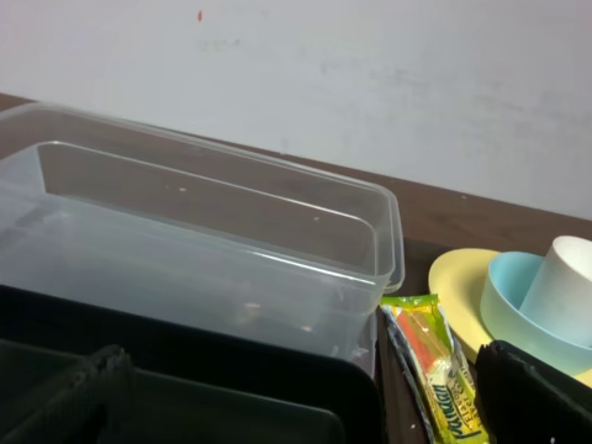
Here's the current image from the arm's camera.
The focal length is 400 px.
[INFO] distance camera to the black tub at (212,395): 0.255 m
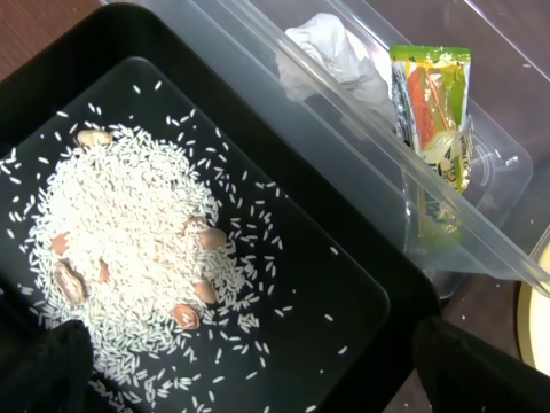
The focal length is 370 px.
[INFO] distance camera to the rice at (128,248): 0.218 m
